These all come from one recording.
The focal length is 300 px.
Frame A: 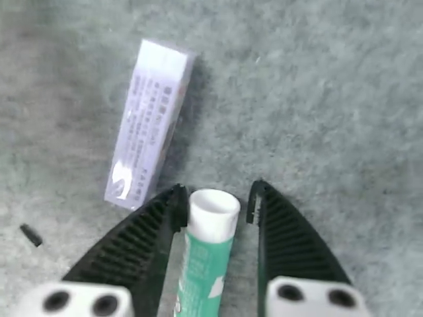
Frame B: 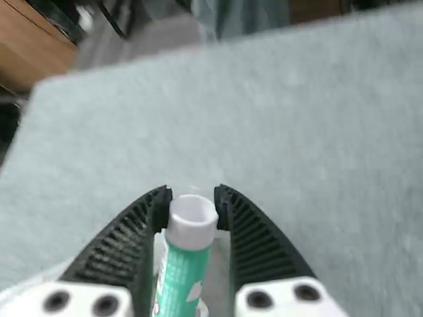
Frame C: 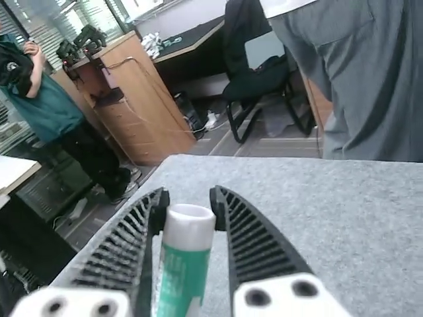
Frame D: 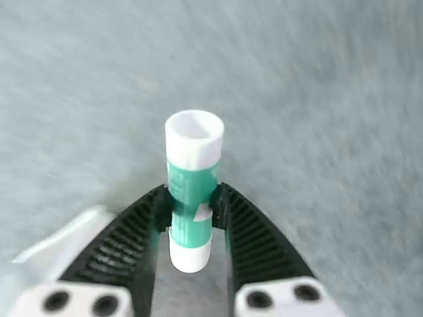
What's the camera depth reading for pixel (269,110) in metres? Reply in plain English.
Measured from the camera, pixel (269,110) is 0.248 m away.

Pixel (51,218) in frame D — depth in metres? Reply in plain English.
From where the picture was taken, pixel (51,218) in frame D is about 0.318 m away.

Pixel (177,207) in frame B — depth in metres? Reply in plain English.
Looking through the camera, pixel (177,207) in frame B is about 0.128 m away.

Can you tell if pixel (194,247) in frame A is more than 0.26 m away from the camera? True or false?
false

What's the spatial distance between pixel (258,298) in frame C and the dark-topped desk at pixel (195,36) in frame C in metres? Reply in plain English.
A string stretched from pixel (258,298) in frame C to the dark-topped desk at pixel (195,36) in frame C would measure 2.140 m.

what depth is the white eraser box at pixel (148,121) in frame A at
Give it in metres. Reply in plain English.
The estimated depth of the white eraser box at pixel (148,121) in frame A from the camera is 0.094 m.

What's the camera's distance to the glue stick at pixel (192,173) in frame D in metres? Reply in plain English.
From where the picture was taken, the glue stick at pixel (192,173) in frame D is about 0.123 m away.

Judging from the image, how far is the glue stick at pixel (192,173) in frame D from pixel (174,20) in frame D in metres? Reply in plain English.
In the real scene, the glue stick at pixel (192,173) in frame D and pixel (174,20) in frame D are separated by 0.190 m, point to point.

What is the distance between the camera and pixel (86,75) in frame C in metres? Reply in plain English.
The distance between the lens and pixel (86,75) in frame C is 2.123 m.

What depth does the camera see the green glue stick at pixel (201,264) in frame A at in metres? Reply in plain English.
The distance from the camera to the green glue stick at pixel (201,264) in frame A is 0.114 m.

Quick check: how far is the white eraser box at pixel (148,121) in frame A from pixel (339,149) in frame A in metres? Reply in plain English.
Taking depth into account, the white eraser box at pixel (148,121) in frame A and pixel (339,149) in frame A are 0.068 m apart.

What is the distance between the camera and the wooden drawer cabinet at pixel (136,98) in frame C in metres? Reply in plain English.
The estimated depth of the wooden drawer cabinet at pixel (136,98) in frame C from the camera is 1.949 m.

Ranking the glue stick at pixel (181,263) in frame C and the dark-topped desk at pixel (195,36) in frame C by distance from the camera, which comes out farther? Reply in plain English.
Looking at the glue stick at pixel (181,263) in frame C and the dark-topped desk at pixel (195,36) in frame C, the one further back is the dark-topped desk.

